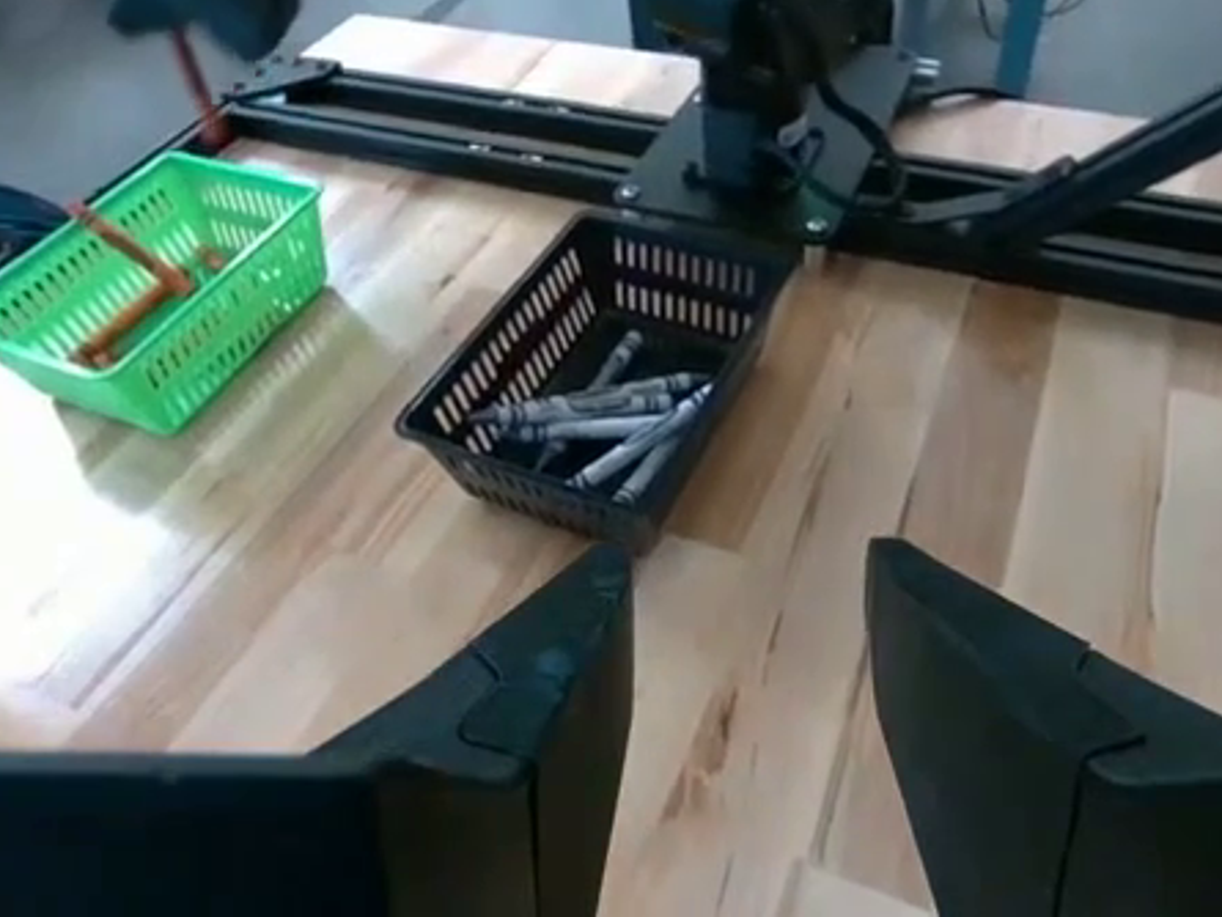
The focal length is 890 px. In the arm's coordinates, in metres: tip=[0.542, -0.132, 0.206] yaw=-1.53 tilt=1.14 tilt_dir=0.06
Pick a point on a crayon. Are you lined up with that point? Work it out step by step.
Crayon: pixel (638, 446)
Where the gripper would land if lowered straight down: below the image
Error right in the image ≈ -0.038 m
Error up in the image ≈ 0.199 m
Image right, in the arm's axes = (cos(yaw), sin(yaw)) = (cos(-1.53), sin(-1.53)) = (0.041, -0.999)
Image up, in the arm's axes = (-sin(yaw), cos(yaw)) = (0.999, 0.041)
Move = error right × image right + error up × image up = -0.038 × (0.041, -0.999) + 0.199 × (0.999, 0.041) = (0.197, 0.046) m
Goal = tip + move = (0.542, -0.132) + (0.197, 0.046) = (0.739, -0.086) m
Length of the move = √(0.197² + 0.046²) = 0.202 m
Lined up (within 0.02 m)? 0.202 ≥ 0.02, so no
